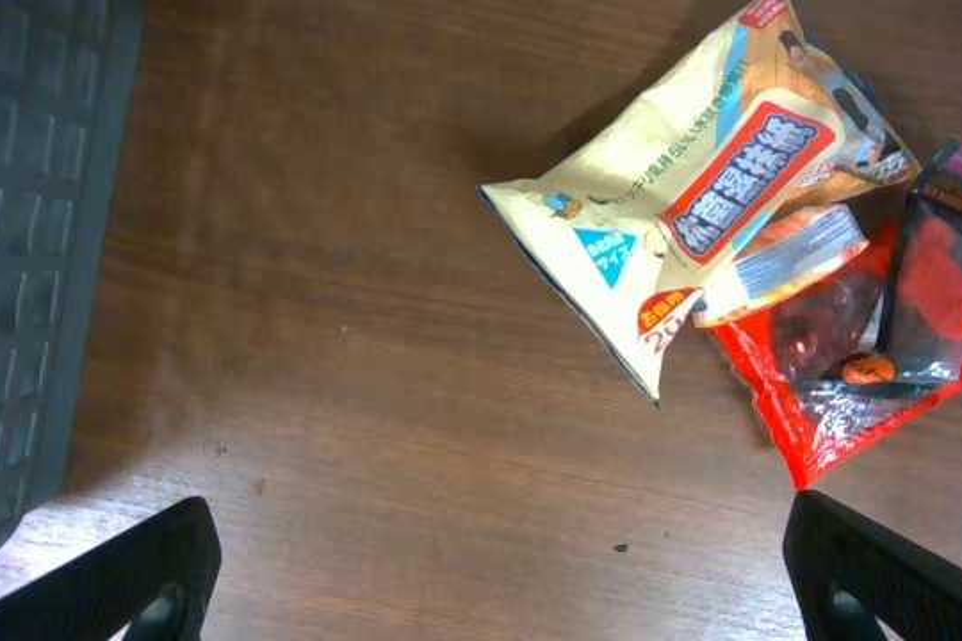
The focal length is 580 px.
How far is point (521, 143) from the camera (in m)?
0.327
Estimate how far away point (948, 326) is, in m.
0.259
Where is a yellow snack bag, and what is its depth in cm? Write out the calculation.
Position in the image: (756, 139)
Opposite edges: (565, 296), (853, 85)
Size in the image = sqrt((853 - 565)^2 + (296 - 85)^2) = 357 px
Actual size ≈ 18.0 cm
Distance = focal length * actual size / size in the image = 580 * 18.0 / 357 = 29.2 cm
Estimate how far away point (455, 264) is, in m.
0.332
